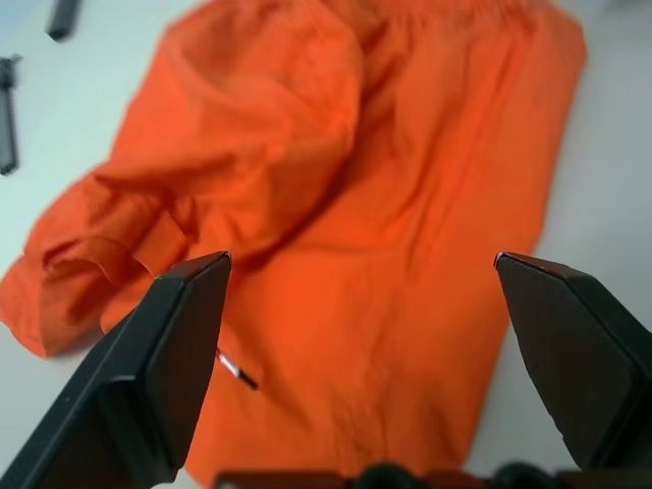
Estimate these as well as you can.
For this image, determine the depth of point (185, 388).
A. 124 mm
B. 70 mm
C. 219 mm
D. 40 mm
B
How far do you reckon point (240, 311) is from point (185, 101)?
A. 75 mm
B. 135 mm
B
Point (78, 320) to point (185, 388), how far?
A. 419 mm
B. 93 mm
C. 197 mm
C
How far from point (312, 372) is point (25, 346)?
A. 189 mm
B. 108 mm
A
Could you figure out which of point (312, 372) and point (78, 320) is farther away?
A. point (78, 320)
B. point (312, 372)
A
how far away is point (475, 178) from the camera in this shot
A. 50 mm
B. 99 mm
C. 198 mm
C
depth from camera for point (185, 101)
A. 241 mm
B. 30 mm
C. 61 mm
D. 121 mm
A
